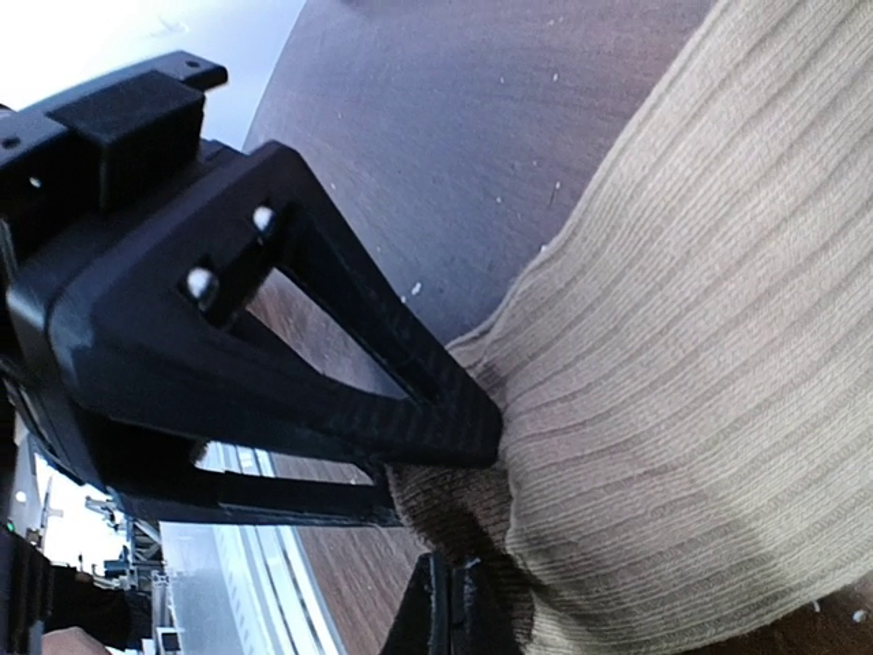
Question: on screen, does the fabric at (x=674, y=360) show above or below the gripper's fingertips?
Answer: above

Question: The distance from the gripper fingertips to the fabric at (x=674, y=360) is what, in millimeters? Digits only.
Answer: 64

